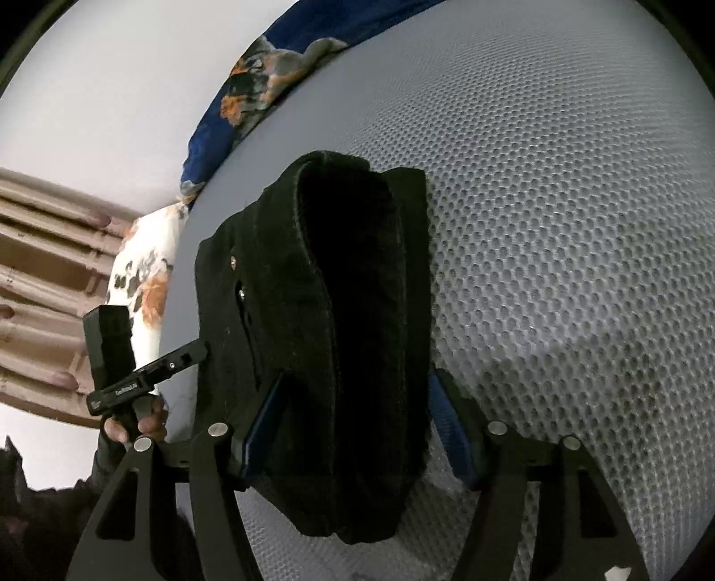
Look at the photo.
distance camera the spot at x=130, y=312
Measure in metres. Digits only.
0.616
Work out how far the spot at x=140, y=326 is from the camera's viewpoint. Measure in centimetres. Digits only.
59.5
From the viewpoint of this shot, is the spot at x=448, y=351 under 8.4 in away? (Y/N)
Y
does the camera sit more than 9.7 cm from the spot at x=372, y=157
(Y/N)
Y
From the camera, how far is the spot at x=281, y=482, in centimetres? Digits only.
11.2
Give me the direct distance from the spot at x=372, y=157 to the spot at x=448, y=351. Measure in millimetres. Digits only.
138
